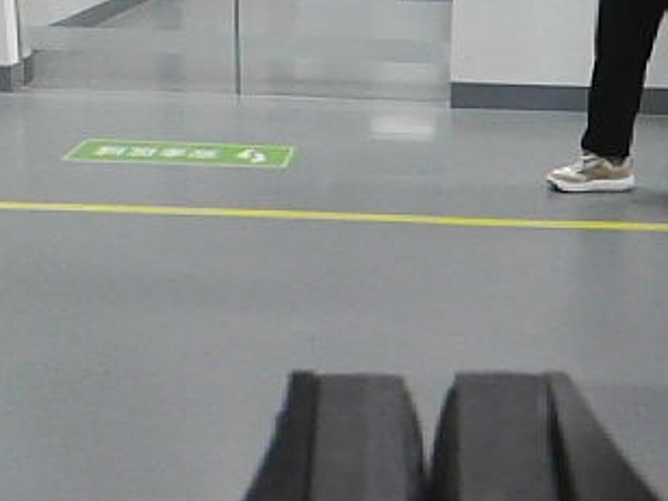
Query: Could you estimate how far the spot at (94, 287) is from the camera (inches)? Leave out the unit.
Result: 102.9
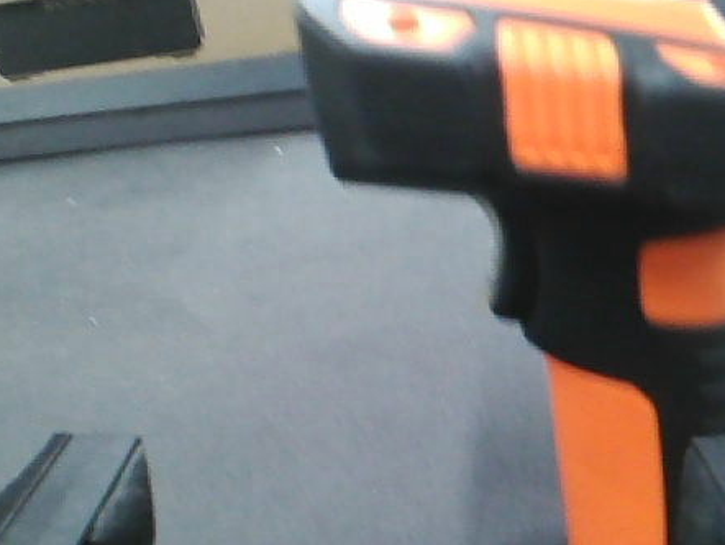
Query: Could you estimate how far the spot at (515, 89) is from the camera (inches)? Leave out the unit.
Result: 5.6
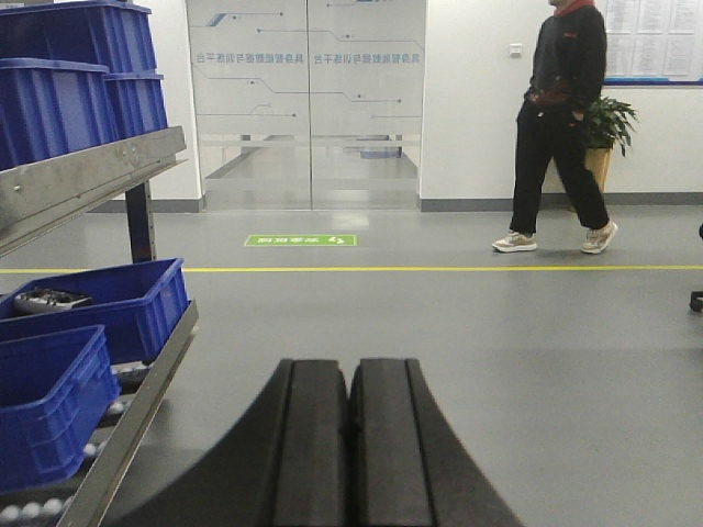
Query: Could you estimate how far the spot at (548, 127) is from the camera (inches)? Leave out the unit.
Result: 125.9
